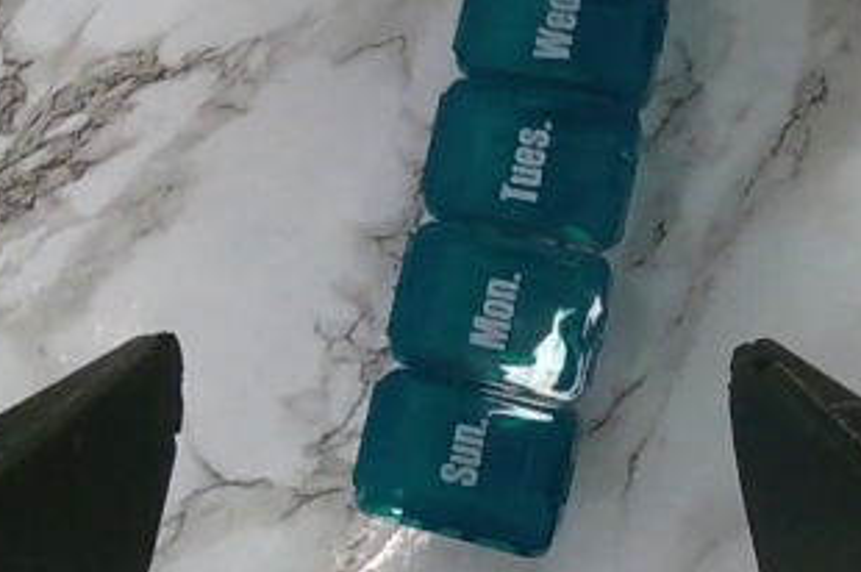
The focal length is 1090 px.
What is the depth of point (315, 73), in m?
0.26
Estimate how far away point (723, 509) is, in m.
0.23
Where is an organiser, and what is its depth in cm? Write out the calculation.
Position in the image: (501, 301)
Opposite edges: (461, 78), (637, 119)
Size in the image = sqrt((637 - 461)**2 + (119 - 78)**2) = 181 px
Physical size ~ 3.5 cm
Distance = focal length * physical size / size in the image = 1090 * 3.5 / 181 = 21.1 cm
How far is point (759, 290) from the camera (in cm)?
23.3
